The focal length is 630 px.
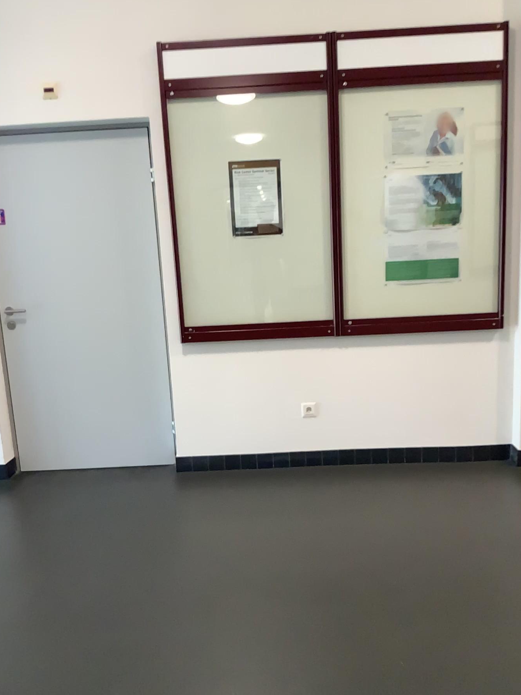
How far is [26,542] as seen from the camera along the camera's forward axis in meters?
2.99

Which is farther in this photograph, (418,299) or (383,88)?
(418,299)

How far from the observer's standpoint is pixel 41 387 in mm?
3820

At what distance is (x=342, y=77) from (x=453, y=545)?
94.3 inches

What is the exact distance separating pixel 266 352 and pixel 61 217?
1421 mm

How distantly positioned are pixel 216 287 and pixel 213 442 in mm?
936

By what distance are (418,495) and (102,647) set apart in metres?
1.76

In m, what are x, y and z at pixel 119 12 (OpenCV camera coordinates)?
(-0.74, -1.77, 3.32)

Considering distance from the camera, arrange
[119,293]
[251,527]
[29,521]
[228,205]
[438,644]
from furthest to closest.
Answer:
[119,293]
[228,205]
[29,521]
[251,527]
[438,644]

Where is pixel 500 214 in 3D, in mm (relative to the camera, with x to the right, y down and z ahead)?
(1317, -729, 3426)

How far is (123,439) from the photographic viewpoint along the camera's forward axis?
12.7 ft

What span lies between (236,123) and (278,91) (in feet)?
0.90

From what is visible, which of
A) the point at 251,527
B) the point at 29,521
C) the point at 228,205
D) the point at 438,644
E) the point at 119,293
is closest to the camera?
the point at 438,644

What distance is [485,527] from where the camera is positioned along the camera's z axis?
288 centimetres

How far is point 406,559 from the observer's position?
2642 millimetres

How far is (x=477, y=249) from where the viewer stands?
3.46m

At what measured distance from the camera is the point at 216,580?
256cm

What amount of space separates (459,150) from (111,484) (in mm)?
2702

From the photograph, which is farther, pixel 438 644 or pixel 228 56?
pixel 228 56

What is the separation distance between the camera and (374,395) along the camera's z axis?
3.67 meters

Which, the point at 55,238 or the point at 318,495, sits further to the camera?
the point at 55,238

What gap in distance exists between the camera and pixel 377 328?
358 cm

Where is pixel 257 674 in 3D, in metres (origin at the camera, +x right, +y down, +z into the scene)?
(-0.01, 1.05, 2.01)
